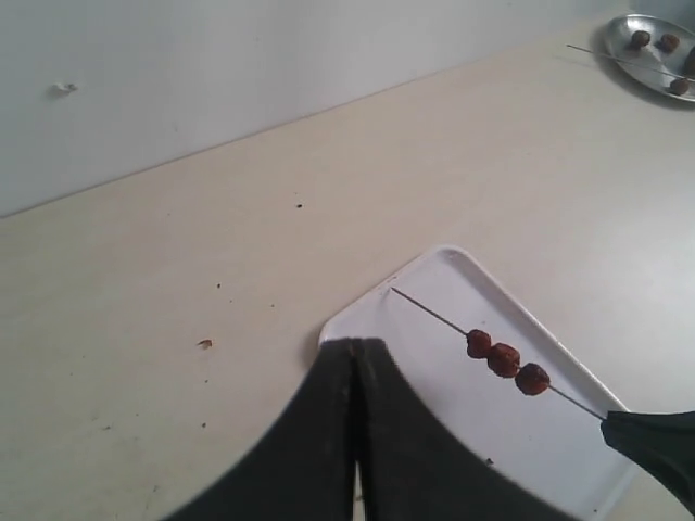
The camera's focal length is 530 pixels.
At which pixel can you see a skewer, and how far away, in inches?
column 428, row 310, 20.2 in
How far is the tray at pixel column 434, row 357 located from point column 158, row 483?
9.8 in
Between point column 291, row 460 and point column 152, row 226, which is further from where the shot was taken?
point column 152, row 226
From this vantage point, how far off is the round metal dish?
32.8 in
